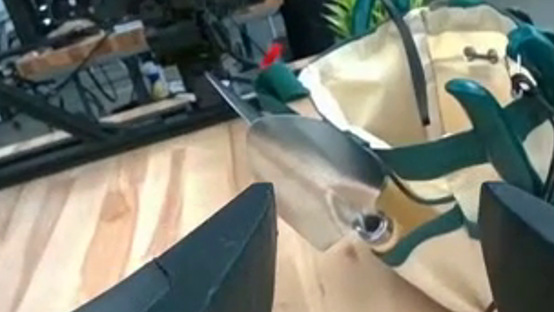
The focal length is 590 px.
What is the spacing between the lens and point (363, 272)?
0.404 metres

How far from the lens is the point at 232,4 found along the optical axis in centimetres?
59.9

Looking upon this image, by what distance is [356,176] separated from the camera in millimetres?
240

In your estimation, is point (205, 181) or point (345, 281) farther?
point (205, 181)

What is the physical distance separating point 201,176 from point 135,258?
142mm

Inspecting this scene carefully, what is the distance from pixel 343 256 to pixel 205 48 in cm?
36.8

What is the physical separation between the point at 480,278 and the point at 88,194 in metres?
0.494

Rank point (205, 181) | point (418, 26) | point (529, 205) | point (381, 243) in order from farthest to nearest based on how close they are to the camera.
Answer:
point (205, 181) → point (418, 26) → point (381, 243) → point (529, 205)

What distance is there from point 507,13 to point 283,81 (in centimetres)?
14.5

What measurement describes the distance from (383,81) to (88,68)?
4.778ft

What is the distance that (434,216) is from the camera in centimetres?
25.6

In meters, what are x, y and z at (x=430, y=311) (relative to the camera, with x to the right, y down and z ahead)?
(0.092, 0.092, 0.352)

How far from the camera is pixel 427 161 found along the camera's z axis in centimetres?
24.5

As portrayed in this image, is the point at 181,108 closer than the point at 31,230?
No

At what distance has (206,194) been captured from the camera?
23.06 inches

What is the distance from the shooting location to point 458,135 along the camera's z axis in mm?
238

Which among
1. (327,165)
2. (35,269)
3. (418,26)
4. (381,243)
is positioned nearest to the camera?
(327,165)

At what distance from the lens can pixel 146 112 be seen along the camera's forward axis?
2.877 ft

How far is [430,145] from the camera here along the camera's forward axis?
9.59 inches

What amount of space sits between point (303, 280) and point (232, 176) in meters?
0.214

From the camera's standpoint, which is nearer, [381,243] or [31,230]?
[381,243]

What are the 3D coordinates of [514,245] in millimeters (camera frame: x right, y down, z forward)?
(36, 14, 88)

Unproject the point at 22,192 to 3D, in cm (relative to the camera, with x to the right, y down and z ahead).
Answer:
(-29.7, 4.1, 73.3)
